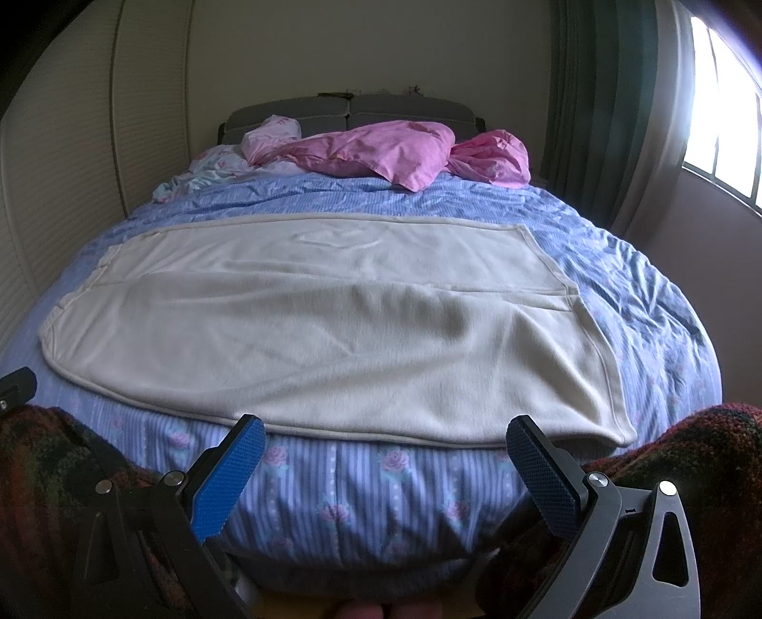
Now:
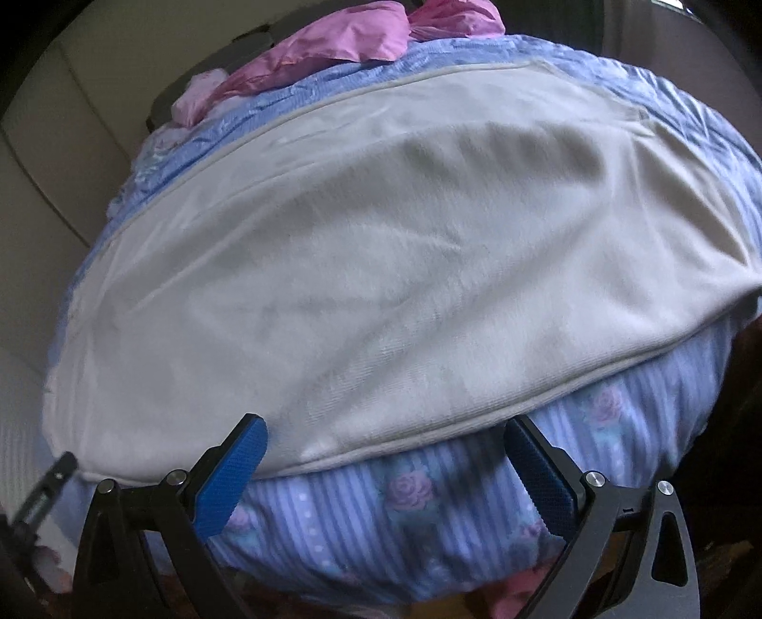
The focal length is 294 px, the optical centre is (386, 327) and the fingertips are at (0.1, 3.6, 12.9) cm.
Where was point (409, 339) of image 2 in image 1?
[301, 383]
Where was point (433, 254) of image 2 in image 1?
[337, 352]
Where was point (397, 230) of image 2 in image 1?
[328, 334]
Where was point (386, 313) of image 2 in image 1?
[300, 370]
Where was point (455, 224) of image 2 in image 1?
[357, 342]
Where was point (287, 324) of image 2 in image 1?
[256, 357]
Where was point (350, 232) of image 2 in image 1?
[305, 325]
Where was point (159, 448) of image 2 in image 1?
[153, 386]
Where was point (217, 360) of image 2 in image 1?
[212, 359]
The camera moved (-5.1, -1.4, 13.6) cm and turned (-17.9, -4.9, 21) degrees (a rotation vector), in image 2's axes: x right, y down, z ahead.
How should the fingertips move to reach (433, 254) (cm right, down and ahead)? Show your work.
In image 1: (337, 352)
Lens distortion: small
With the camera's turn undone = (337, 352) rotated by (17.9, 4.9, -21) degrees = (357, 273)
Disparity in x = 357 - 433 = -76 px
Pixels from centre = 357 - 386 = -29 px
Depth = (focal length × move right - pixels from centre × move ahead) / disparity = (294 × (-5.1) - (-29) × 13.6) / (-76) = (-1499.4 - (-394.4)) / (-76) = -1105 / (-76) = 14.5 cm
Right of the camera = (x - centre x) × depth / focal length = (433 - 386) × 14.5 / 294 = 2.3 cm
Down from the camera = (y - centre y) × depth / focal length = (254 - 327) × 14.5 / 294 = -3.6 cm
From the fingertips = (right, down, depth) - fingertips = (2.3, -3.6, 14.5) - (0.1, 3.6, 12.9) = (2.2, -7.2, 1.6) cm
Would closing now pinch that exact spot? no
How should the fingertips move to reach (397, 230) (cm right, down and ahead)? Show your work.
In image 1: (328, 334)
Lens distortion: small
With the camera's turn undone = (328, 334) rotated by (17.9, 4.9, -21) degrees = (341, 259)
Disparity in x = 341 - 397 = -56 px
Pixels from centre = 341 - 386 = -45 px
Depth = (focal length × move right - pixels from centre × move ahead) / disparity = (294 × (-5.1) - (-45) × 13.6) / (-56) = (-1499.4 - (-612)) / (-56) = -887.4 / (-56) = 15.8 cm
Right of the camera ≈ 0.6 cm
Down from the camera ≈ -5.4 cm
From the fingertips = (right, down, depth) - fingertips = (0.6, -5.4, 15.8) - (0.1, 3.6, 12.9) = (0.5, -9.0, 2.9) cm
Would closing now pinch that exact spot? no
